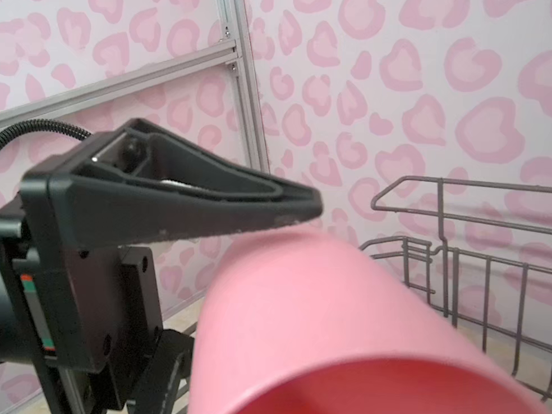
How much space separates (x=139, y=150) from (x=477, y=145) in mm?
497

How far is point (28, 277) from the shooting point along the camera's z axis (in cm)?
10.3

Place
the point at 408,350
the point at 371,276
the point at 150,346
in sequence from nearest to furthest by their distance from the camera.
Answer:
the point at 408,350, the point at 371,276, the point at 150,346

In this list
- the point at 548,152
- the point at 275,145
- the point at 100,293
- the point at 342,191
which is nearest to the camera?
the point at 100,293

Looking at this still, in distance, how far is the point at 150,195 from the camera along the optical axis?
0.10 m

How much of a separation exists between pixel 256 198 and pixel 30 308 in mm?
82

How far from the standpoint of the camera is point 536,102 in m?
0.49

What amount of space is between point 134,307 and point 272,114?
63.7 cm

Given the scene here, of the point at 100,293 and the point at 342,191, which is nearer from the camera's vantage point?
the point at 100,293

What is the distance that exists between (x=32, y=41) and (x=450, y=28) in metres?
0.55

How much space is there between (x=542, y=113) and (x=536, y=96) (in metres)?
0.02

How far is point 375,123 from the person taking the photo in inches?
24.50

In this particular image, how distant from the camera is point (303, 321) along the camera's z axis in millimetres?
82

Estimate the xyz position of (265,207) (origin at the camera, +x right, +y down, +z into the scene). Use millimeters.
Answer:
(-4, 0, 116)

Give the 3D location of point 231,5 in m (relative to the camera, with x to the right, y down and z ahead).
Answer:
(-0.085, -0.338, 0.696)

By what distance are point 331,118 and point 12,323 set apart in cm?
60.7

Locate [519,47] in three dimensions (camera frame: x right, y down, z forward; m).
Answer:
(0.243, -0.154, 0.480)

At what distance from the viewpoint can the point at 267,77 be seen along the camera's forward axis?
0.74m

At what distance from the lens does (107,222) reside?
3.91 inches

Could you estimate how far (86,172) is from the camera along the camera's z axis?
0.333 ft

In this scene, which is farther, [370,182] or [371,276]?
[370,182]

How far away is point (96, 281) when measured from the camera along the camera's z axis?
0.12m

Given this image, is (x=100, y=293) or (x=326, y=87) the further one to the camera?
(x=326, y=87)
